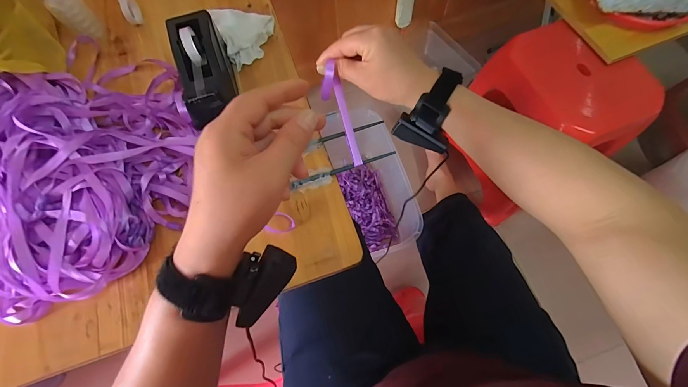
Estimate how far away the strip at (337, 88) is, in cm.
37.1
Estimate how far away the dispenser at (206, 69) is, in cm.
39.9
